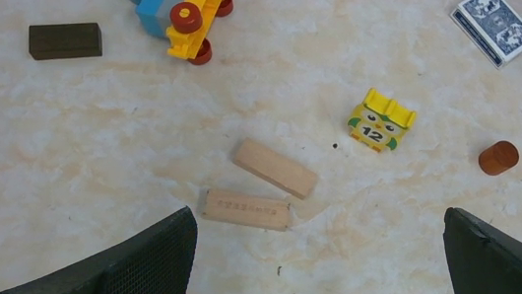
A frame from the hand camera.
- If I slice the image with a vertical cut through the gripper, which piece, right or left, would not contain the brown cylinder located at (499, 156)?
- left
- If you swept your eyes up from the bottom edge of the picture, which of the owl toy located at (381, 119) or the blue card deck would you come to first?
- the owl toy
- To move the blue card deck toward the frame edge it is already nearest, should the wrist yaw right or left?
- left
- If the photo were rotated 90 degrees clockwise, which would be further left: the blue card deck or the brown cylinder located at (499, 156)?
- the brown cylinder
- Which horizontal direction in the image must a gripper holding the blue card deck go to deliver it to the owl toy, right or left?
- left
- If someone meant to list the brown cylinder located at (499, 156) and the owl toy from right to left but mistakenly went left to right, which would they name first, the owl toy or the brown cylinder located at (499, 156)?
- the owl toy
